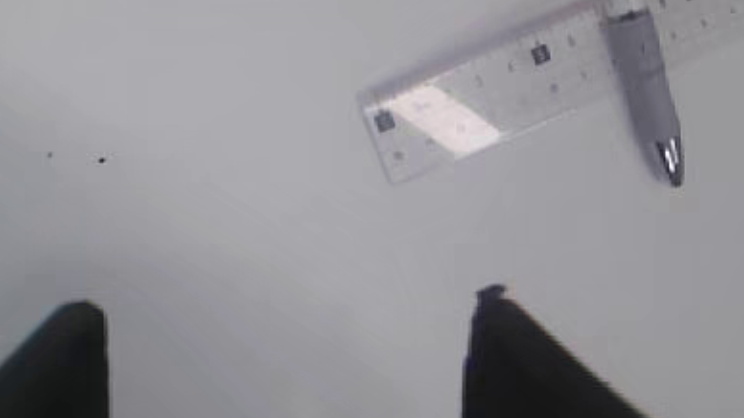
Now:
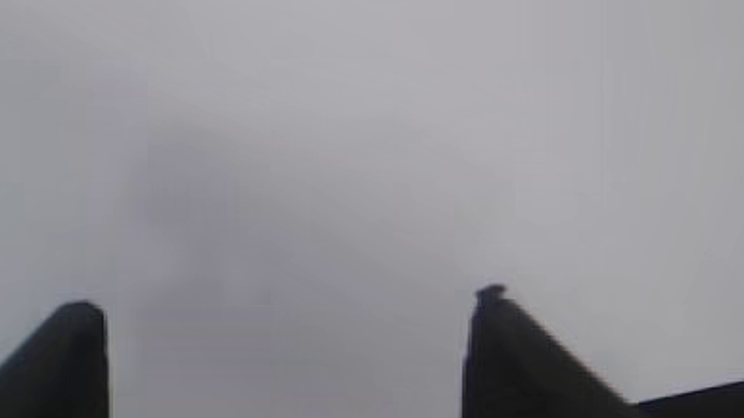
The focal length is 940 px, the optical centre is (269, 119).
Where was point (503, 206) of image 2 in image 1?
[324, 385]
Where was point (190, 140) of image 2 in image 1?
[28, 307]
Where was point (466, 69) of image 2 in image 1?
[298, 254]
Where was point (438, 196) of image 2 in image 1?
[264, 373]
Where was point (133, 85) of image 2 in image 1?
out of view
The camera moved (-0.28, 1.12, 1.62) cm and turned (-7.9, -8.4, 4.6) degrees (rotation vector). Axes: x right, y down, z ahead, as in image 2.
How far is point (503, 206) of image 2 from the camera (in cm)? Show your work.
Same point in image 1: (324, 385)
Lens distortion: small
With the camera's turn undone = (324, 385) rotated by (7.9, 8.4, -4.6) degrees = (477, 243)
Disparity in y = 243 − 206 = 37 px
Pixels from centre = 243 − 119 = 124 px
Depth = (focal length × move down − pixels from centre × move ahead) / disparity = (940 × 1.12 − 124 × 1.62) / 37 = (1052.8 − 200.88) / 37 = 851.92 / 37 = 23.0 cm
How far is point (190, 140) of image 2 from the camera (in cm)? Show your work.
Same point in image 1: (28, 307)
Lens distortion: small
With the camera's turn undone = (28, 307) rotated by (7.9, 8.4, -4.6) degrees = (184, 184)
Disparity in y = 184 − 140 = 44 px
Pixels from centre = 184 − 119 = 65 px
Depth = (focal length × move down − pixels from centre × move ahead) / disparity = (940 × 1.12 − 65 × 1.62) / 44 = (1052.8 − 105.3) / 44 = 947.5 / 44 = 21.5 cm
